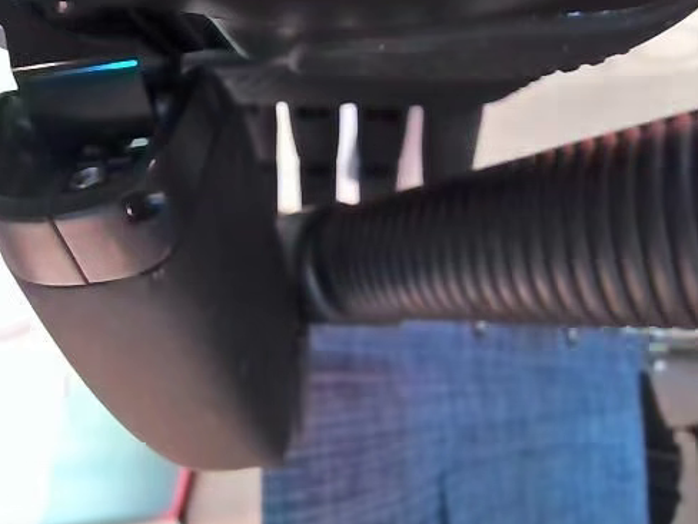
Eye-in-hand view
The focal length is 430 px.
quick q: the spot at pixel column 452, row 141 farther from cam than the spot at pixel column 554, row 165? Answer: Yes.
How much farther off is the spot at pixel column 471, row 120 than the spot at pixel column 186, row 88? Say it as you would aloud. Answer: Six centimetres.
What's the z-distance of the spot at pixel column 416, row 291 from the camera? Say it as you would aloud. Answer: Eight centimetres.
